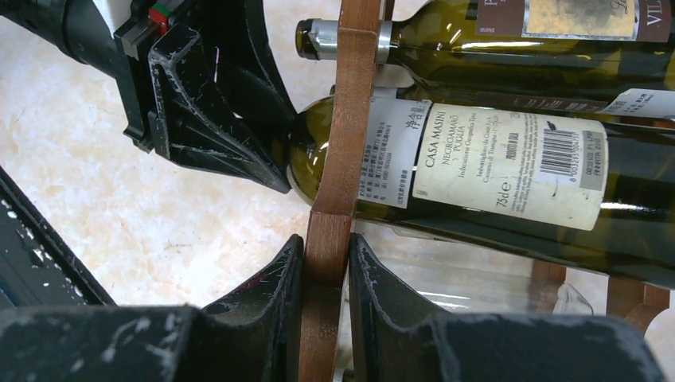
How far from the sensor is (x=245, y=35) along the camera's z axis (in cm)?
18.3

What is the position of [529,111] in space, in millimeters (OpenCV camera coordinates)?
(142, -60, 253)

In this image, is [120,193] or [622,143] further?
[120,193]

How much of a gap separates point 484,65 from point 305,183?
0.461ft

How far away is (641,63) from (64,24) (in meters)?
0.32

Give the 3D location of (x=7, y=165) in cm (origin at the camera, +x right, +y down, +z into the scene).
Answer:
(-40.2, -3.3, 41.4)

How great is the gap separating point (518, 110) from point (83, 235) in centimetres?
47.0

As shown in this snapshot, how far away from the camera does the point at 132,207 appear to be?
0.40 meters

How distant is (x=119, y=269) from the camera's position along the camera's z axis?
393 mm

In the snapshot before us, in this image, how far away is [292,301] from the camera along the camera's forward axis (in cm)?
7.9

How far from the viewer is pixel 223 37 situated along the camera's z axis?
0.19 metres

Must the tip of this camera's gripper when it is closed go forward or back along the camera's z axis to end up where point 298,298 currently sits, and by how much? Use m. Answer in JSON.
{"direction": "back", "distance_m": 0.066}

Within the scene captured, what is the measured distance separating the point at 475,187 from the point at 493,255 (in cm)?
24.6

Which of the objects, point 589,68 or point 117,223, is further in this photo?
point 117,223

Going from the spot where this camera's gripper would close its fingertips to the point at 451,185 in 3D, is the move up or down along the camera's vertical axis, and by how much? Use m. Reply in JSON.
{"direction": "up", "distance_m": 0.024}

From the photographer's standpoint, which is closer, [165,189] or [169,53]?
[169,53]

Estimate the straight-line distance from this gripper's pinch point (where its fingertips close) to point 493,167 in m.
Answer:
0.08

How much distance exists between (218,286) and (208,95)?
0.28 metres

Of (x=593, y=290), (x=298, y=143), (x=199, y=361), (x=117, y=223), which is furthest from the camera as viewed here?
(x=117, y=223)

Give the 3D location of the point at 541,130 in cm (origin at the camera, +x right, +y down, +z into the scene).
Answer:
(9.5, -2.9, 16.0)

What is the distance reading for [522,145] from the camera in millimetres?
158

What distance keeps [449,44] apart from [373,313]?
208mm

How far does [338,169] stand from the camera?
0.14 meters

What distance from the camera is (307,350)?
0.443ft

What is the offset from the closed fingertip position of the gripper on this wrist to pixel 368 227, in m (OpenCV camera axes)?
(0.038, 0.017, 0.235)

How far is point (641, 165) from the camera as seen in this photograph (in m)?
0.15

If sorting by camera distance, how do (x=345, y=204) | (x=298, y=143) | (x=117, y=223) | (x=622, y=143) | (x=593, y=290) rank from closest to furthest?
(x=345, y=204), (x=622, y=143), (x=298, y=143), (x=593, y=290), (x=117, y=223)
